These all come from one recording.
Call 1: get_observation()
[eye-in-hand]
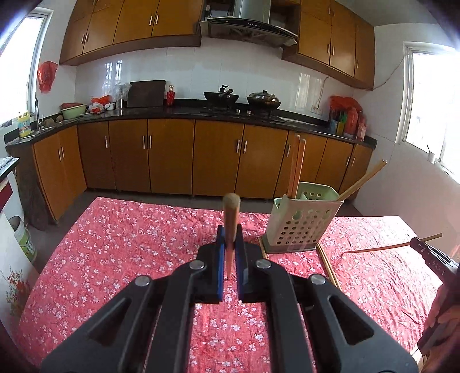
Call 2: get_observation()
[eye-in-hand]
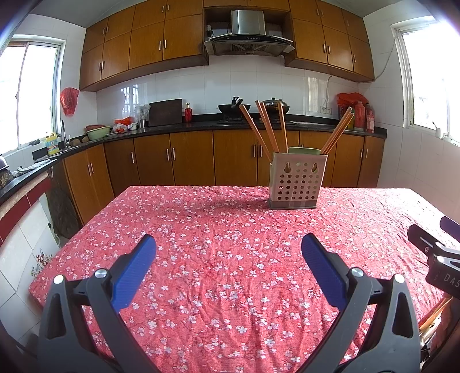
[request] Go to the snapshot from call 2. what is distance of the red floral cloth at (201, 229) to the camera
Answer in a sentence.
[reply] That's 0.36 m.
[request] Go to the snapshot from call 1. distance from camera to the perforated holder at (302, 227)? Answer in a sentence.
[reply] It's 0.32 m away.
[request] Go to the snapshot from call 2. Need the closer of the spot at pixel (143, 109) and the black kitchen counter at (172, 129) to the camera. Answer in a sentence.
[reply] The black kitchen counter at (172, 129) is closer to the camera.
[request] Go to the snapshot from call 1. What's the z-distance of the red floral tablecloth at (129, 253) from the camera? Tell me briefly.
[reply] About 0.29 m from the camera.
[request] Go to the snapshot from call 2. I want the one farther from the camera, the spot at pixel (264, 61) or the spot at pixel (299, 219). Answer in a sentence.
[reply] The farther one is the spot at pixel (264, 61).
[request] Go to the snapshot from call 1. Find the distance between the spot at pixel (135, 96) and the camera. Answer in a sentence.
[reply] I'd estimate 1.48 m.
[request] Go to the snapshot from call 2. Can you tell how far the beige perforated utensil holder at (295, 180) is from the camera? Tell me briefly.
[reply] About 0.39 m from the camera.
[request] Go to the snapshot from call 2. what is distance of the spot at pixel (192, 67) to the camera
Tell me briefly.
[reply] About 1.66 m from the camera.
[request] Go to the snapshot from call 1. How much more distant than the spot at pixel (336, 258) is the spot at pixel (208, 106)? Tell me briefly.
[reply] Approximately 1.25 m.
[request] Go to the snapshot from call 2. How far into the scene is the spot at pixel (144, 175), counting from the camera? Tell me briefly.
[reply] 1.57 m from the camera.
